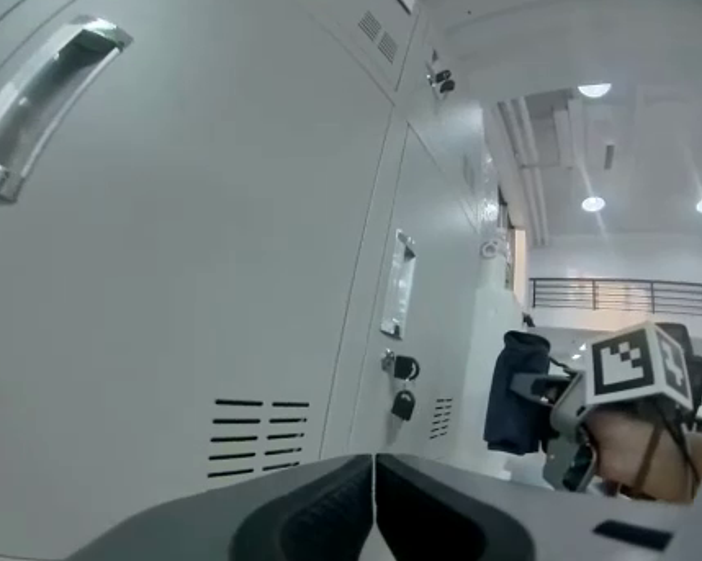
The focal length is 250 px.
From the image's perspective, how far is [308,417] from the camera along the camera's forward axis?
0.156 metres

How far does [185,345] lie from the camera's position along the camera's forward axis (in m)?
0.110

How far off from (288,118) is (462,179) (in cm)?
36.1

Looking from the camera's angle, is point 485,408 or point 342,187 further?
point 485,408

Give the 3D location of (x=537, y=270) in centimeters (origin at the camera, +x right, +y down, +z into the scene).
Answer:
(461.6, -42.1, 527.8)

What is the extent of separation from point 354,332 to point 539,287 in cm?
676.1

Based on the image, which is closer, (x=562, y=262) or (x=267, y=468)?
(x=267, y=468)

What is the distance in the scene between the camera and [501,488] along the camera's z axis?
0.053m

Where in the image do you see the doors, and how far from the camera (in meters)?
[169, 272], 0.109 meters

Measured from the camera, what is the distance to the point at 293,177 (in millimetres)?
166

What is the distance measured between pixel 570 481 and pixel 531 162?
17.906 feet

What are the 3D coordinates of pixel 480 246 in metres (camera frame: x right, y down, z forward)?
(0.268, -0.080, 0.484)

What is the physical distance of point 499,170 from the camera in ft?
13.710

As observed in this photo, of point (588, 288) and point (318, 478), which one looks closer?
point (318, 478)

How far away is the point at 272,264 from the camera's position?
15.1cm

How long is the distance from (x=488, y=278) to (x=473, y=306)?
0.106 meters

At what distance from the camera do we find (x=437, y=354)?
0.310 meters

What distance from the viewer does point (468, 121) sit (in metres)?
0.500
